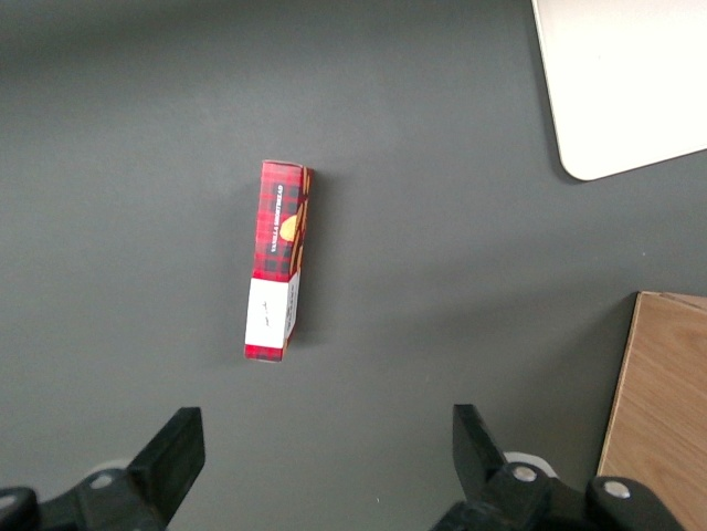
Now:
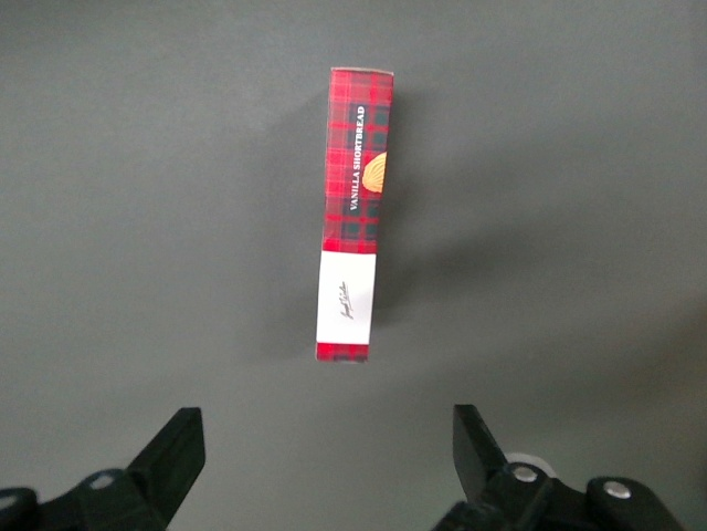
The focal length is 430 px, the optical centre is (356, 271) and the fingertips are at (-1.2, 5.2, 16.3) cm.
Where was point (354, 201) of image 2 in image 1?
[274, 246]
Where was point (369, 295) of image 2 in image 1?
[283, 312]
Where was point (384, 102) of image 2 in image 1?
[296, 183]
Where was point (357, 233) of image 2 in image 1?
[275, 267]
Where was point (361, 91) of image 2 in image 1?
[281, 175]
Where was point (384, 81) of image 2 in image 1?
[296, 170]
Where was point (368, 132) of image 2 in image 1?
[284, 201]
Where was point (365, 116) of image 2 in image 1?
[283, 191]
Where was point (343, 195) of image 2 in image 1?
[266, 241]
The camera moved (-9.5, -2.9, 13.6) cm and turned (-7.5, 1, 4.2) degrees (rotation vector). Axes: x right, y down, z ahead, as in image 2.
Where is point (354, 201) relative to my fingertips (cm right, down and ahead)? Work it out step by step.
In image 1: (274, 246)
Lens distortion: small
Corrected for the turn = (274, 246) rotated by (7.5, -1, -4.2) degrees = (261, 195)
Parallax in x = 261 - 354 = -93 px
Pixels from centre = 261 - 356 = -95 px
Depth = (focal length × move right - pixels from centre × move ahead) / parallax = (430 × (-9.5) - (-95) × 13.6) / (-93) = (-4085 - (-1292)) / (-93) = -2793 / (-93) = 30.0 cm
Right of the camera = (x - centre x) × depth / focal length = (354 - 356) × 30.0 / 430 = -0.1 cm
Down from the camera = (y - centre y) × depth / focal length = (201 - 271) × 30.0 / 430 = -4.9 cm
Offset = (right, down, depth) - fingertips = (-0.1, -4.9, 30.0) - (-1.2, 5.2, 16.3) = (1.1, -10.1, 13.7) cm
Between the fingers? no
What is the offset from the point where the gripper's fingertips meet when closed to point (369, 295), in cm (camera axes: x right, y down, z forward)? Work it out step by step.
In image 1: (283, 312)
Lens distortion: small
Corrected for the turn = (283, 312) rotated by (7.5, -1, -4.2) degrees = (277, 261)
Parallax in x = 277 - 369 = -92 px
Pixels from centre = 277 - 356 = -79 px
Depth = (focal length × move right - pixels from centre × move ahead) / parallax = (430 × (-9.5) - (-79) × 13.6) / (-92) = (-4085 - (-1074.4)) / (-92) = -3010.6 / (-92) = 32.7 cm
Right of the camera = (x - centre x) × depth / focal length = (369 - 356) × 32.7 / 430 = 1.0 cm
Down from the camera = (y - centre y) × depth / focal length = (295 - 271) × 32.7 / 430 = 1.8 cm
Offset = (right, down, depth) - fingertips = (1.0, 1.8, 32.7) - (-1.2, 5.2, 16.3) = (2.2, -3.4, 16.4) cm
Between the fingers? no
